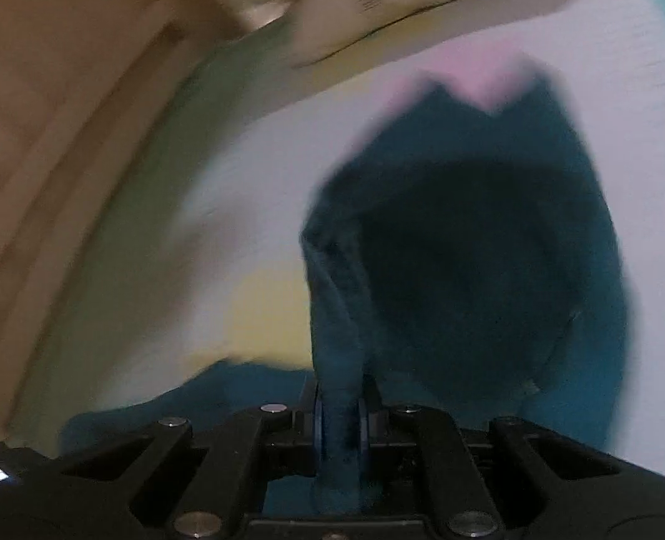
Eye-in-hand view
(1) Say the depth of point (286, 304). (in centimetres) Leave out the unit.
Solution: 47.0
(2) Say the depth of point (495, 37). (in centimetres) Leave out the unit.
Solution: 51.2
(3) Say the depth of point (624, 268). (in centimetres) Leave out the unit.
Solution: 27.9
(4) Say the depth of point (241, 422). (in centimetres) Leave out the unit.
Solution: 8.8
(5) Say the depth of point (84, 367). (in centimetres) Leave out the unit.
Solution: 71.3
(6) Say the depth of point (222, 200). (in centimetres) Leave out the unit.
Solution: 69.5
